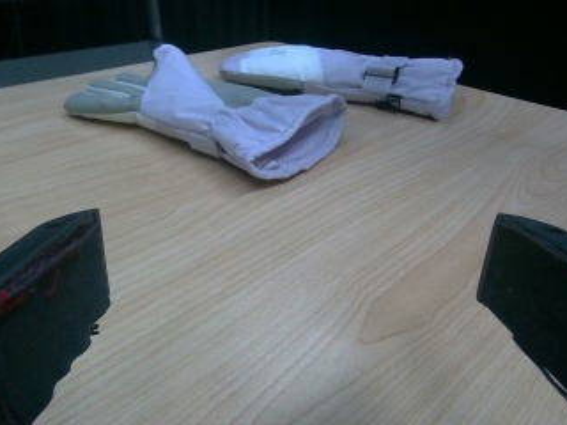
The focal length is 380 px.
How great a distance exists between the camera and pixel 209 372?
141 mm

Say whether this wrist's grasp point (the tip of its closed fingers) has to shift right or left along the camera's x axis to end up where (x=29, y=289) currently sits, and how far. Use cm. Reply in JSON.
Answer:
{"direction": "left", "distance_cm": 4.5}

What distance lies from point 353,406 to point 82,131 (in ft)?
0.996

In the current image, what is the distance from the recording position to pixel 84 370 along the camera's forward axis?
138 mm

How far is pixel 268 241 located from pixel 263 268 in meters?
0.021

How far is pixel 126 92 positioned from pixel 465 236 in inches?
11.35

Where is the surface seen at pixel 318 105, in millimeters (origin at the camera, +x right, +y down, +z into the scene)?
(25, -78, 282)

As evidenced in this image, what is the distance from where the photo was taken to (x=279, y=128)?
26.6 centimetres

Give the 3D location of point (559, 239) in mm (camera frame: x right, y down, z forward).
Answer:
(52, 5, 76)

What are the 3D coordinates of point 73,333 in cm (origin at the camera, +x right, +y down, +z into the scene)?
(-4.3, 2.5, 7.5)

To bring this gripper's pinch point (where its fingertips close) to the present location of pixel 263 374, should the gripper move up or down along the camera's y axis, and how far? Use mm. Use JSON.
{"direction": "down", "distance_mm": 54}

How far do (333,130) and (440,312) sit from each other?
0.565ft

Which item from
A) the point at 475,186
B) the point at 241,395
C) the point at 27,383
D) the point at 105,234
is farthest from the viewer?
the point at 475,186

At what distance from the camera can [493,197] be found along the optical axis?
0.828 ft

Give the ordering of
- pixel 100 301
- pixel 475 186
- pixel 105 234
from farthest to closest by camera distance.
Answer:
1. pixel 475 186
2. pixel 105 234
3. pixel 100 301

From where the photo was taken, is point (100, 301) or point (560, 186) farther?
point (560, 186)

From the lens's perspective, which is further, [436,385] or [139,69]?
[139,69]

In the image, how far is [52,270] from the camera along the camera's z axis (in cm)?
6.7

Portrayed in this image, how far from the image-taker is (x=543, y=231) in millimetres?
79

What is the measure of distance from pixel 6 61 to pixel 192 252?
1643 millimetres

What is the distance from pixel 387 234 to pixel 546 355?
143 mm

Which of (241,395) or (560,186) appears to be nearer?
(241,395)

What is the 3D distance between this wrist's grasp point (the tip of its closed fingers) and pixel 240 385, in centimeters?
6.4

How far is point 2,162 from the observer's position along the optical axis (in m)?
0.270

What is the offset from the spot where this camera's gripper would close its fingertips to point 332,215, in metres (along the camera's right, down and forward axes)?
(0.026, -0.005, 0.118)

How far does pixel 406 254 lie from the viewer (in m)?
0.204

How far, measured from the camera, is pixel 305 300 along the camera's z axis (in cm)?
17.4
